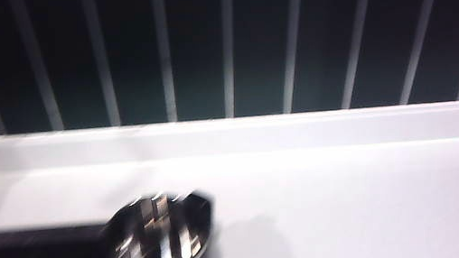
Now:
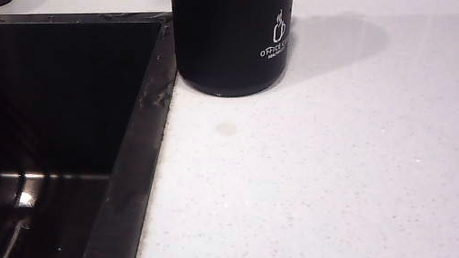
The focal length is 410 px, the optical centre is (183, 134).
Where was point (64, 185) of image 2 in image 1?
out of view
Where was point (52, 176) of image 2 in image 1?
out of view
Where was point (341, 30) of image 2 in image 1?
[256, 242]
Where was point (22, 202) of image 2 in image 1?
out of view
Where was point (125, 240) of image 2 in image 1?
out of view
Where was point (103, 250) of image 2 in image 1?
out of view
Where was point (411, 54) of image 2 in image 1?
out of view
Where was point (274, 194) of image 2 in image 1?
out of view
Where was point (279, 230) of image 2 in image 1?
out of view
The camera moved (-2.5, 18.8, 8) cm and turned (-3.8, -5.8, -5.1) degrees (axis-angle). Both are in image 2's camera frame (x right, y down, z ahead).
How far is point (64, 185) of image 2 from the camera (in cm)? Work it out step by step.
In image 1: out of view, so can't triangulate
Depth: about 51.3 cm
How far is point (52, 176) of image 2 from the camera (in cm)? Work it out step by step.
In image 1: out of view, so can't triangulate
Depth: about 52.4 cm
